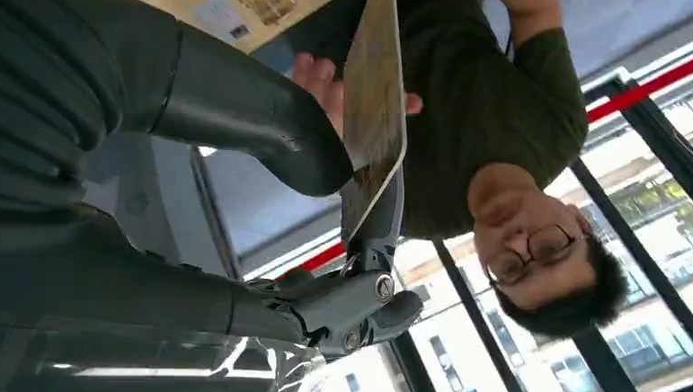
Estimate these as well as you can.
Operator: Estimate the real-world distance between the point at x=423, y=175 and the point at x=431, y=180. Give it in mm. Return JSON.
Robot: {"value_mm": 17}
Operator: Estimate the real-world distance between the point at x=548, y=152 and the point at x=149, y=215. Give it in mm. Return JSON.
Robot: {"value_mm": 1104}
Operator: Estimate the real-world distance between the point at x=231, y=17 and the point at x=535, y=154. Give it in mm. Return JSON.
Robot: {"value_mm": 522}
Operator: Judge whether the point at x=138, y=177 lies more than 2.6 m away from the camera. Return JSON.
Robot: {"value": false}
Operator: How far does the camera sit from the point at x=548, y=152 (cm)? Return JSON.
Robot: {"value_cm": 64.1}
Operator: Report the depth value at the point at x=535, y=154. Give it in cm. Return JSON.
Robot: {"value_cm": 63.8}
